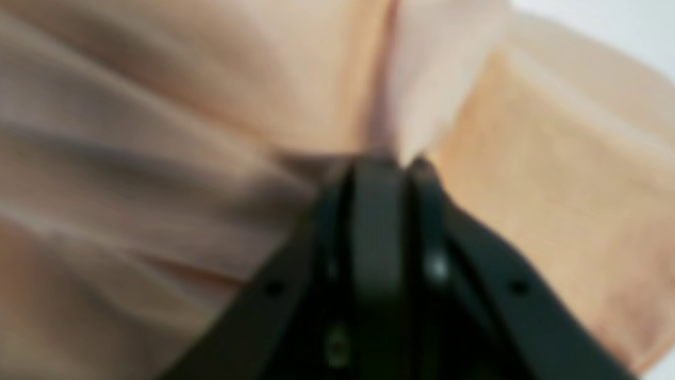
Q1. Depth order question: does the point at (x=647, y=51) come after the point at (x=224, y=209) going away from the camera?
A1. yes

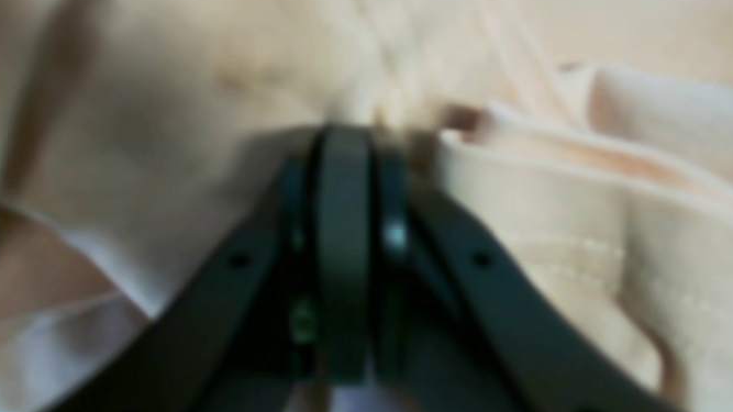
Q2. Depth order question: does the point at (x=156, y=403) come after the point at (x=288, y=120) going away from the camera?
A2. no

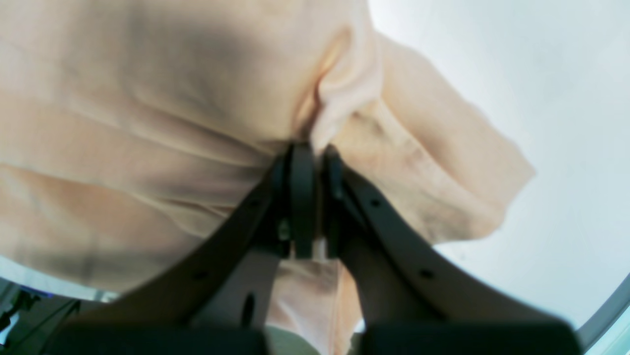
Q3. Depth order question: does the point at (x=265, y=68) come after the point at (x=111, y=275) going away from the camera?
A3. no

